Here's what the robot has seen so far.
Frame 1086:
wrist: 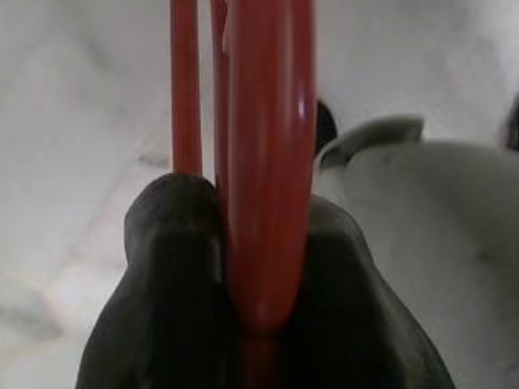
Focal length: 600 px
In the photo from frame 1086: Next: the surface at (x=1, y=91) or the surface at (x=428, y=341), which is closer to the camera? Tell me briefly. The surface at (x=428, y=341), it seems.
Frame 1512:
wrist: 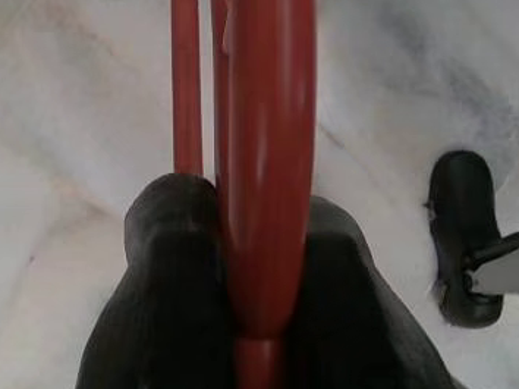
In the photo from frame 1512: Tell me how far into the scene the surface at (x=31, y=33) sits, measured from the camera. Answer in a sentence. The camera is 61.4 centimeters from the surface at (x=31, y=33).
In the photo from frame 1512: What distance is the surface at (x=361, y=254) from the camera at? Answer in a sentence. I'd say 7.3 centimeters.
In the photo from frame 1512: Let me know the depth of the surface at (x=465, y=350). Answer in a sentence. I'd say 71.2 centimeters.
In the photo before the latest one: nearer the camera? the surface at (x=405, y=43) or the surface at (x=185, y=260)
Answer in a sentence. The surface at (x=185, y=260) is the nearer one.
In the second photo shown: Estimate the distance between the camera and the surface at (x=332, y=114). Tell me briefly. 67.4 centimeters or so.
